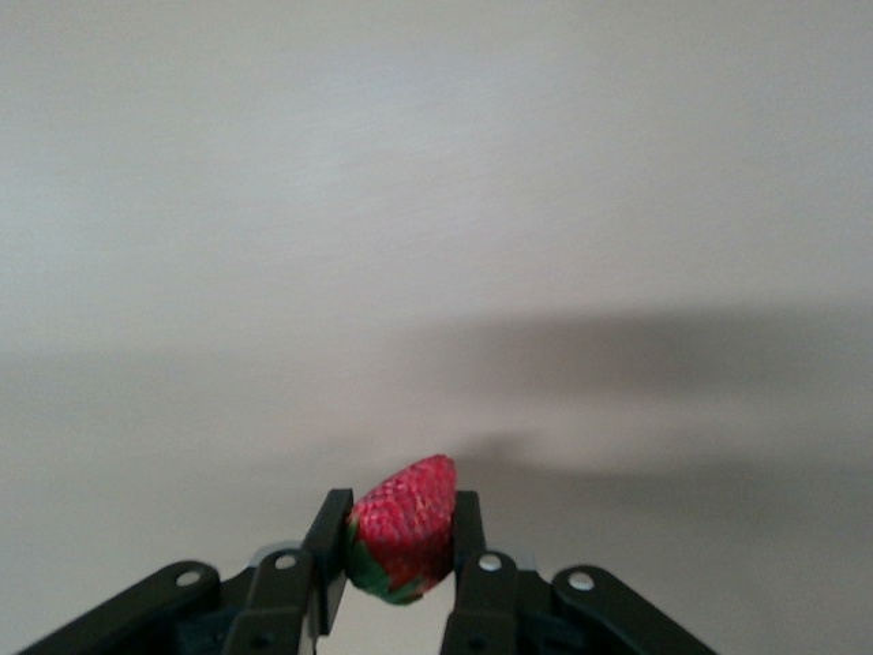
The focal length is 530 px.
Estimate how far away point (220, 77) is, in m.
0.20
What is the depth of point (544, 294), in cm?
18.7
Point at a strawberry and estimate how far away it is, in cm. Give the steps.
Location: (404, 531)
Opposite edges: (401, 470), (401, 603)
Size in the image = 603 - 470 = 133 px
Physical size ~ 3.3 cm
Depth = focal length * physical size / size in the image = 530 * 3.3 / 133 = 13.2 cm
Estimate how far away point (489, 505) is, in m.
0.20
